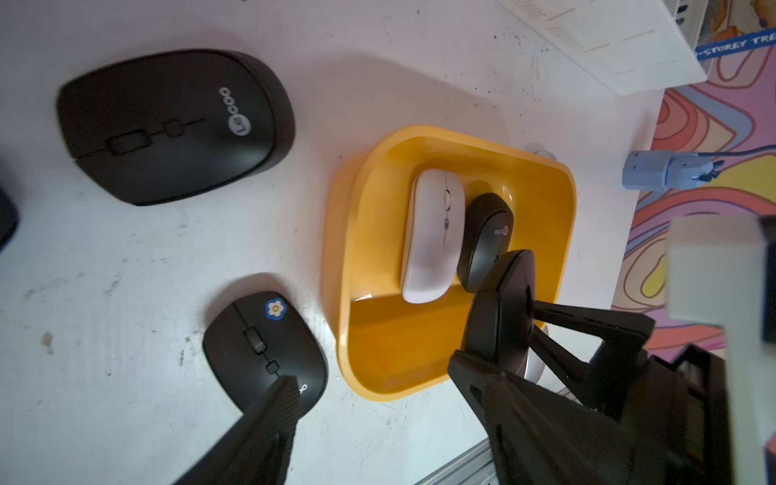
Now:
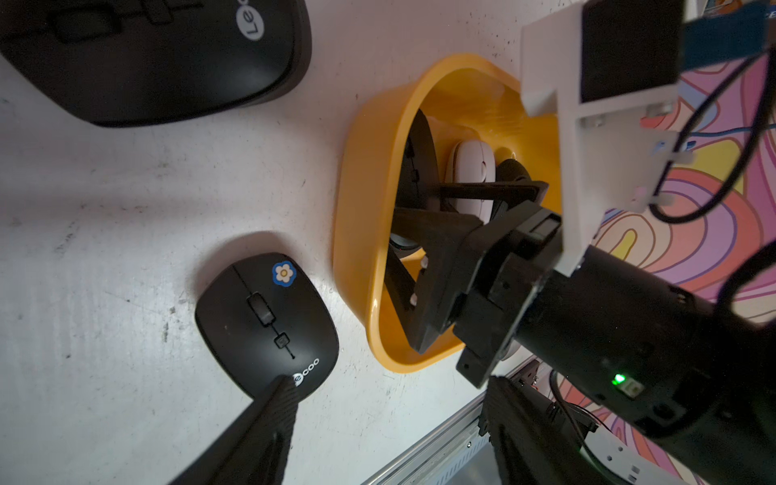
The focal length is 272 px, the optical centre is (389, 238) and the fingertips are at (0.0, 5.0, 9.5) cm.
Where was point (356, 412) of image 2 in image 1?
[356, 440]
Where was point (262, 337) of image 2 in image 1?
[256, 363]
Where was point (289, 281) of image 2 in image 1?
[280, 316]
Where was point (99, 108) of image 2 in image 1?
[136, 194]
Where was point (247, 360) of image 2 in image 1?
[244, 383]
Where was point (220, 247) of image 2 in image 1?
[225, 288]
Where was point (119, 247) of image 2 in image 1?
[149, 289]
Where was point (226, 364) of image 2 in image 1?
[226, 387]
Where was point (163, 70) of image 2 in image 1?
[179, 164]
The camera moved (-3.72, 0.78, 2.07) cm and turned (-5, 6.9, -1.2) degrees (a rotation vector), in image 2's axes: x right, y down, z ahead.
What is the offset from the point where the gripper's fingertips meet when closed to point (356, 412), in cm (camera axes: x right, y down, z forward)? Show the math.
Same point in image 1: (356, 440)
Lens distortion: small
With the camera's turn undone = (356, 440) rotated by (5, -6.9, 1.2) degrees = (321, 408)
Disparity in x = 321 − 356 = -35 px
Pixels from centre = 321 − 389 = -68 px
Depth = (focal length × move right − pixels from centre × move ahead) / disparity = (272 × (-3.72) − (-68) × 2.07) / (-35) = (-1011.84 − (-140.76)) / (-35) = -871.08 / (-35) = 24.9 cm
Right of the camera ≈ -3.0 cm
Down from the camera ≈ 15.0 cm
Offset = (right, down, depth) − fingertips = (-3.0, 15.0, 24.9) − (0.0, 5.0, 9.5) = (-3.0, 10.0, 15.4) cm
If I closed now, would that point be between the fingertips? no
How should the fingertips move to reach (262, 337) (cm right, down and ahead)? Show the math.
Same point in image 1: (256, 363)
Lens distortion: small
With the camera's turn undone = (256, 363) rotated by (5, -6.9, 1.2) degrees = (216, 340)
Disparity in x = 216 − 262 = -46 px
Pixels from centre = 216 − 389 = -173 px
Depth = (focal length × move right − pixels from centre × move ahead) / disparity = (272 × (-3.72) − (-173) × 2.07) / (-46) = (-1011.84 − (-358.11)) / (-46) = -653.73 / (-46) = 14.2 cm
Right of the camera ≈ -6.6 cm
Down from the camera ≈ 4.8 cm
Offset = (right, down, depth) − fingertips = (-6.6, 4.8, 14.2) − (0.0, 5.0, 9.5) = (-6.6, -0.2, 4.7) cm
If I closed now, would that point be between the fingertips? no
